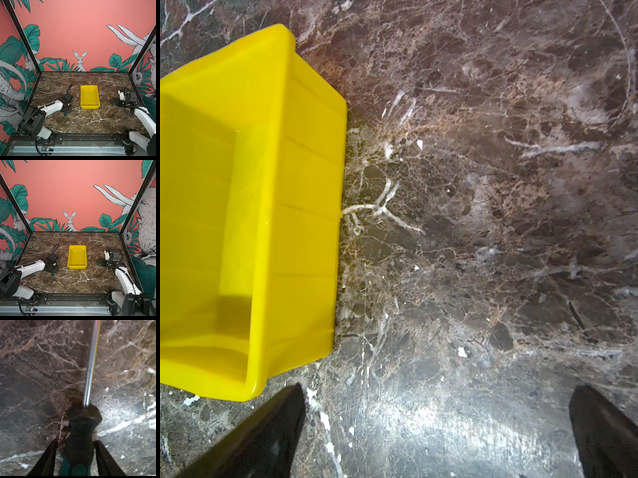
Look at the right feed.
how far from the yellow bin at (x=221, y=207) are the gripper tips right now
The yellow bin at (x=221, y=207) lies roughly 30.2 centimetres from the fingertips.
